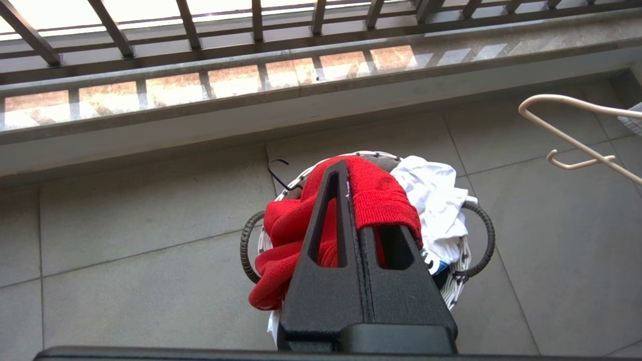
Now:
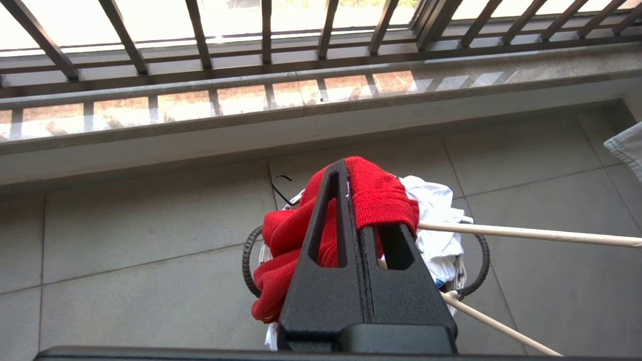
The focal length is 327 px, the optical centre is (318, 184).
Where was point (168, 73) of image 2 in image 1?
[155, 55]
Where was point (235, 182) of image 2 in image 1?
[232, 167]
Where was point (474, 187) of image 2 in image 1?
[477, 165]
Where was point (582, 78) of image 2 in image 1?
[589, 48]
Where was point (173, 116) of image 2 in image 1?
[163, 100]
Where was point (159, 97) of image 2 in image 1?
[147, 81]
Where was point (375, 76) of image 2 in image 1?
[373, 52]
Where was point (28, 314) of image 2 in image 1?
[30, 306]
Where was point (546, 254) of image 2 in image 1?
[550, 231]
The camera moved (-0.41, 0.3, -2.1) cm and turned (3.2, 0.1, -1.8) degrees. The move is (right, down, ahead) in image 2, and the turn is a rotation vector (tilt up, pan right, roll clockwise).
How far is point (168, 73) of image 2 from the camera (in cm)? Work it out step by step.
In image 1: (155, 55)
Lens distortion: small
With the camera's turn undone = (155, 55) rotated by (-3.2, -0.1, 1.8) degrees = (161, 71)
Disparity in x = 161 - 168 = -7 px, too small to triangulate
Estimated depth ≈ 66.6 cm
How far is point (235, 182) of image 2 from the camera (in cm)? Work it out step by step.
In image 1: (232, 167)
Lens distortion: small
With the camera's turn undone = (232, 167) rotated by (-3.2, -0.1, 1.8) degrees = (232, 183)
Disparity in x = 232 - 235 = -3 px, too small to triangulate
Estimated depth ≈ 94.2 cm
